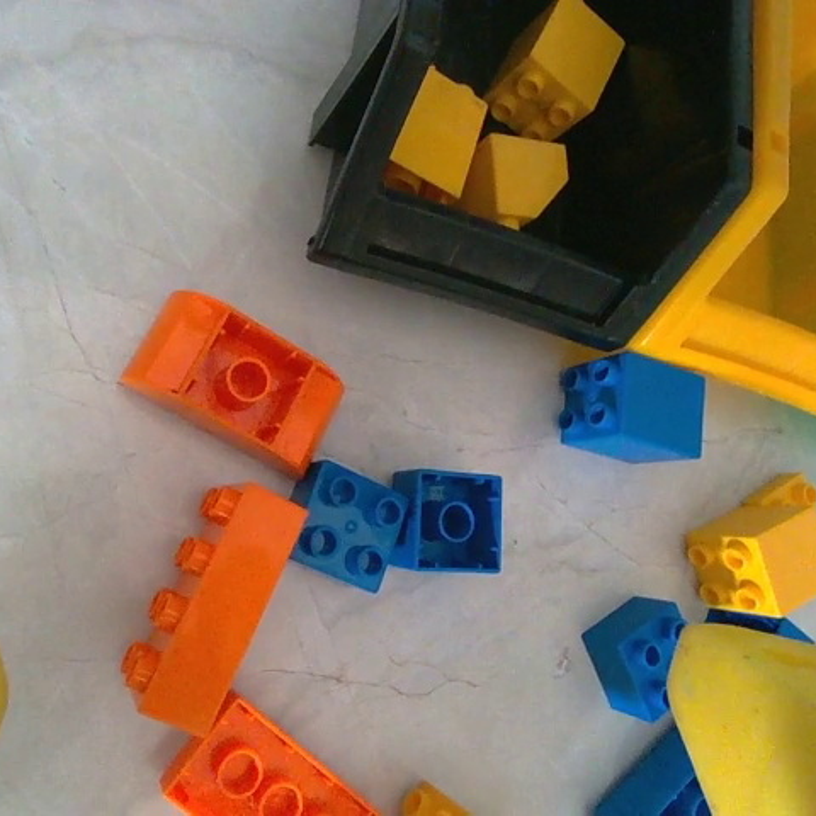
If this photo is mirrored horizontally, which side of the blue lego at (633, 408) will the blue brick at (451, 534) be on, right or left?
a) left
b) right
b

Splitting the picture with one vertical line so the orange lego at (206, 361) and the blue lego at (633, 408) land on different sides, which side gets the orange lego at (206, 361): left or right?
a) right
b) left
b

Which edge of the photo, right or left, is the yellow lego at (549, 84) nearer to?
a) left
b) right
b

Would you disagree or agree with calling it a mistake to say the yellow lego at (549, 84) is right of the gripper from the camera's view?
a) agree
b) disagree
b

Turned a quarter turn counterclockwise, would the blue brick at (451, 534) sit above the orange lego at (206, 361) in the picture?
a) yes
b) no
a

